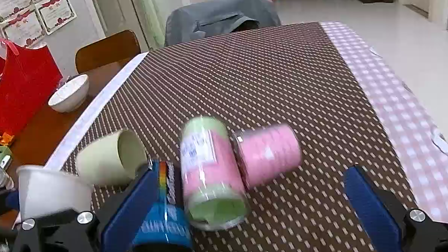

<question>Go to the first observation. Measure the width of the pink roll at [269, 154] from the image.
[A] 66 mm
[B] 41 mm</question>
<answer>A</answer>
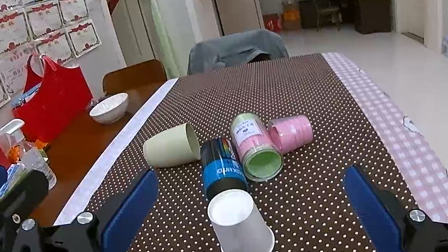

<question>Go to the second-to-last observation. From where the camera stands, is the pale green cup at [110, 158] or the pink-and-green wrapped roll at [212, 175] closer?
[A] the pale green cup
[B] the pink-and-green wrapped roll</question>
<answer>B</answer>
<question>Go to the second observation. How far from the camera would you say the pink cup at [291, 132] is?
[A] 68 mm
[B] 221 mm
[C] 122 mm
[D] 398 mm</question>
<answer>D</answer>
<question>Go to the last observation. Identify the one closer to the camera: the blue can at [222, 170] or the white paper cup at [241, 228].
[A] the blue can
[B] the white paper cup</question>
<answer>B</answer>
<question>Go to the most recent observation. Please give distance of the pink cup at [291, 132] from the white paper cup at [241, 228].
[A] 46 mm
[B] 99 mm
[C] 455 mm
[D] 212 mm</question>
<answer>D</answer>
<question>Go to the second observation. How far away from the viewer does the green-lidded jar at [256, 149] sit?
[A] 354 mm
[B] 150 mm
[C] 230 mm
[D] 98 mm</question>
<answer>A</answer>
